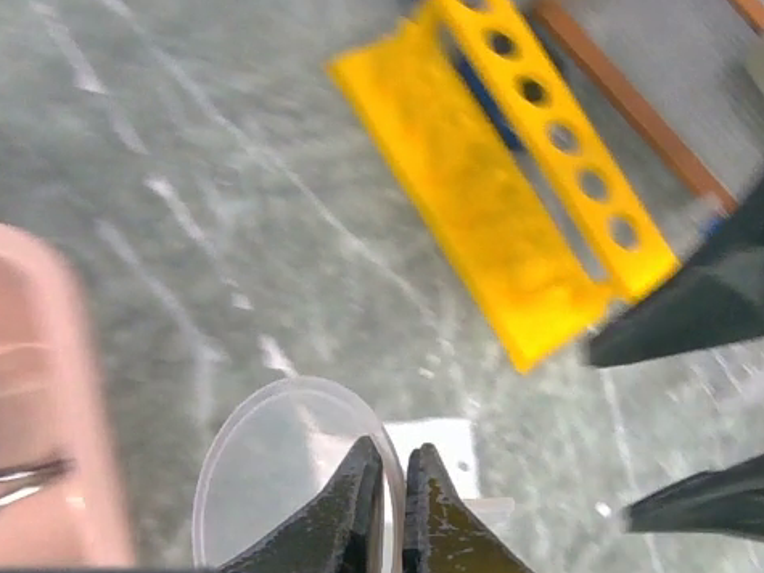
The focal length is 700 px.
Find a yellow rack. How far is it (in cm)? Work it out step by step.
Location: (539, 296)
Edges: (420, 212), (581, 109)
Apparent size = √((581 - 420)² + (212 - 109)²) = 191 px
Physical size ≈ 11.5 cm
Depth = focal length · physical size / apparent size = 700 · 11.5 / 191 = 42.1 cm
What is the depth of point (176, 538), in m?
0.368
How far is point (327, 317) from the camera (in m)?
0.418
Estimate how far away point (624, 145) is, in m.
0.513
